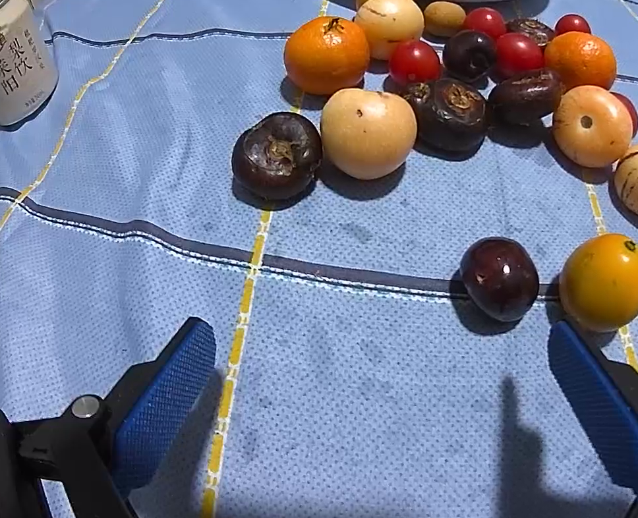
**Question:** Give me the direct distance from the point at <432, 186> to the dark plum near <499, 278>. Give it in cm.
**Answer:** ~6.5 cm

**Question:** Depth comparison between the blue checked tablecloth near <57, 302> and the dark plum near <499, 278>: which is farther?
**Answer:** the blue checked tablecloth

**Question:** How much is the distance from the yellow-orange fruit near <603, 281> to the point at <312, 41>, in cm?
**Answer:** ~17.0 cm

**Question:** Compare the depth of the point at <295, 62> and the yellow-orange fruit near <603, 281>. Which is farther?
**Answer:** the point at <295, 62>

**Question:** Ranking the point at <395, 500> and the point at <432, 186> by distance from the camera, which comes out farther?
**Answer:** the point at <432, 186>

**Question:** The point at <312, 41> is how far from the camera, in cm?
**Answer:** ~18.1 cm

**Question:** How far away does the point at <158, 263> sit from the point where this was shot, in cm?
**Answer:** ~16.6 cm

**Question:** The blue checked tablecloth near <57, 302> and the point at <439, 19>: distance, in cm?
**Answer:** ~26.9 cm

